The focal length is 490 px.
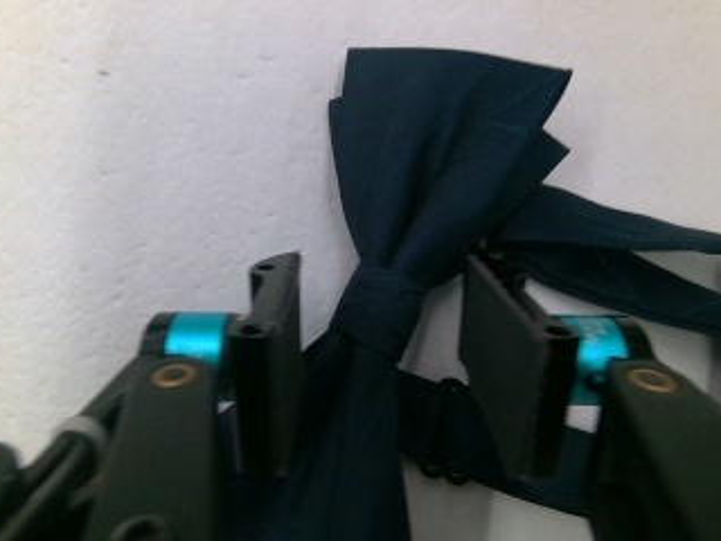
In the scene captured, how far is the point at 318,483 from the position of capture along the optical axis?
0.083 m

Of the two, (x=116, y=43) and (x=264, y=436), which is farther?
(x=116, y=43)

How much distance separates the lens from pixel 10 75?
11.9 centimetres

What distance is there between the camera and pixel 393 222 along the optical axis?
91 mm

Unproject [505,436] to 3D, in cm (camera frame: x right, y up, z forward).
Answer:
(2.3, -2.6, 7.7)

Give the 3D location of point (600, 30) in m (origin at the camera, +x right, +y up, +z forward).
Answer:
(0.058, 0.058, 0.121)

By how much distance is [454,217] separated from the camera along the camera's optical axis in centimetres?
8.8

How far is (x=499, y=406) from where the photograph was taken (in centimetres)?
8.0

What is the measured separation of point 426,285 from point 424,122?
1.21 inches

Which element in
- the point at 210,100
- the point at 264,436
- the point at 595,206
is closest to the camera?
the point at 264,436

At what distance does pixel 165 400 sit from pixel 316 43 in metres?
0.095

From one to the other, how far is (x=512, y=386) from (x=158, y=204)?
0.296 feet

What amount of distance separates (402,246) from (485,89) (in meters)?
0.034

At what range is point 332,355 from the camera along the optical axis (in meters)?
0.087

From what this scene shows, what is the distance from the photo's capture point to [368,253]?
3.60 inches

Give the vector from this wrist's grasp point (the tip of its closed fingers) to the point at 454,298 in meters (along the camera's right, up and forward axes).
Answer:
(0.018, 0.001, 0.002)

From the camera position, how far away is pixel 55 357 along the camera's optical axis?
0.377 feet

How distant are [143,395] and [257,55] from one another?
0.299 ft

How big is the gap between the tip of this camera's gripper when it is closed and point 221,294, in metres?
0.037

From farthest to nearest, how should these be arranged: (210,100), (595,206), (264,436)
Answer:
(210,100), (595,206), (264,436)

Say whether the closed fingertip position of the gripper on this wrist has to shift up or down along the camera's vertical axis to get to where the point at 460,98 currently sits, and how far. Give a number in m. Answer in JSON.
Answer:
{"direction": "up", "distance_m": 0.040}

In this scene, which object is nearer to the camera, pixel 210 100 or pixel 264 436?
pixel 264 436

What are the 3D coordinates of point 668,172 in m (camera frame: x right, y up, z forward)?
(0.073, 0.023, 0.119)

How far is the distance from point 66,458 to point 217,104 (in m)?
0.090

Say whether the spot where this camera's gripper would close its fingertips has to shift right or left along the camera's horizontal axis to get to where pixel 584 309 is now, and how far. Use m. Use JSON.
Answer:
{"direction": "right", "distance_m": 0.042}

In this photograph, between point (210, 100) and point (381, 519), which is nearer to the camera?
point (381, 519)

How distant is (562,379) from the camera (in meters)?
0.068
